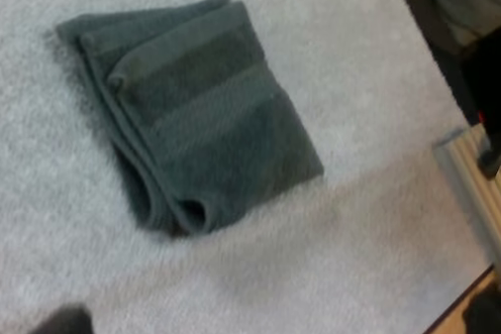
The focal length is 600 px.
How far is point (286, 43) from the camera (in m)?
0.453
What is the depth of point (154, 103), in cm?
34.9
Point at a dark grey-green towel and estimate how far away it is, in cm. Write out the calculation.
Position in the image: (209, 138)
Endpoints: (152, 10), (240, 217)
Apparent size = sqrt((240 - 152)**2 + (217 - 10)**2) = 225 px
True size ~ 13.8 cm
Distance from the camera = focal length * true size / apparent size = 600 * 13.8 / 225 = 36.8 cm
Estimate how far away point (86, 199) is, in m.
0.309
